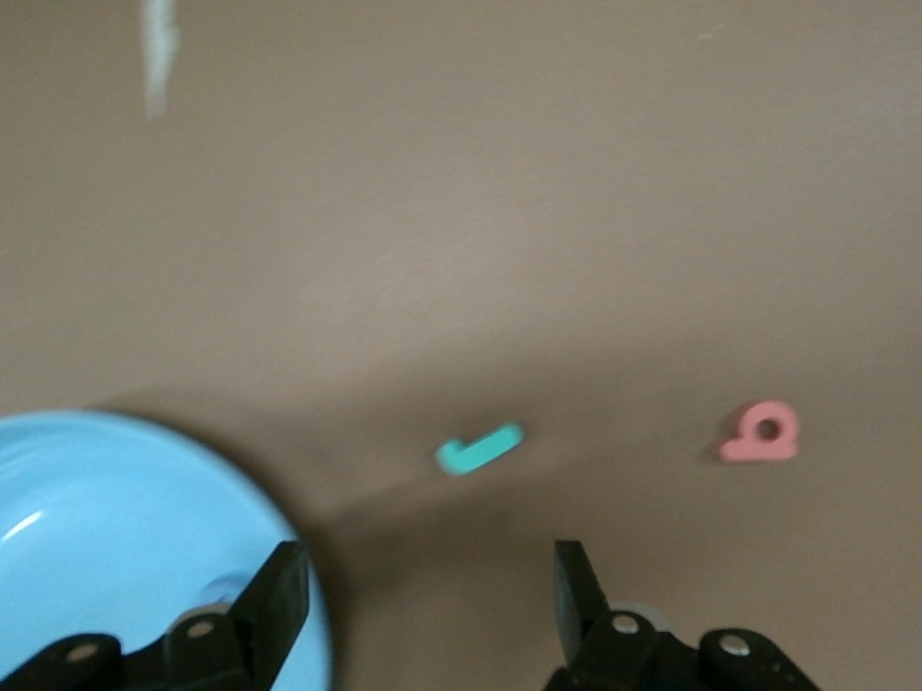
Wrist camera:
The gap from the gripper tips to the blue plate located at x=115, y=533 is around 5.9 inches.
